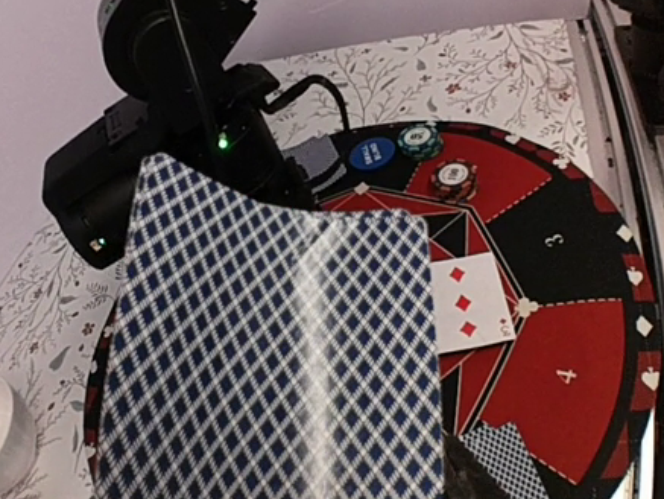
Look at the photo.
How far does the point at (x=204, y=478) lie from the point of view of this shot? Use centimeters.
Around 7.0cm.
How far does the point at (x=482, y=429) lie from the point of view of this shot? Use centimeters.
Around 30.6cm.
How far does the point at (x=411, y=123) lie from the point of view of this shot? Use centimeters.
Around 53.2cm.
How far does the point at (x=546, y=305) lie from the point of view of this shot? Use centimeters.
Around 34.7cm.
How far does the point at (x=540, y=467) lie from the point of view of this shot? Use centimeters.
Around 27.6cm.
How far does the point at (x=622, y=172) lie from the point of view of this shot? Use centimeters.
Around 41.5cm.
